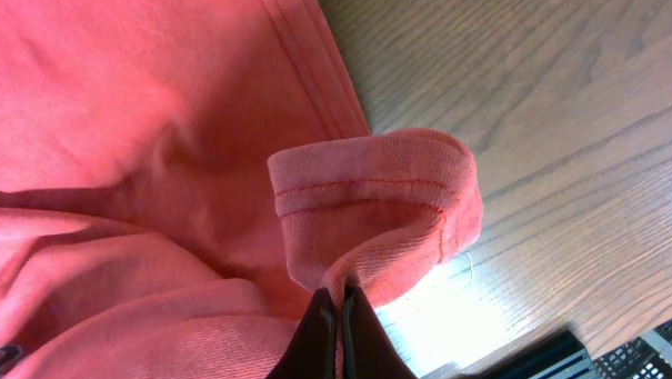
### Of the two, pixel x=438, y=318 and pixel x=211, y=219, which one is farther back?
pixel x=438, y=318

### Would you say pixel x=532, y=212 is behind pixel x=289, y=83, depth-wise, from the camera's view?
yes

### Report the depth value at pixel x=467, y=85. (in cm)
about 21.6 cm

### Estimate how far from the lens pixel x=347, y=291 is. (in cm)
about 9.0 cm

### For this image, determine the depth of pixel x=459, y=79. (in cm)
about 21.4 cm

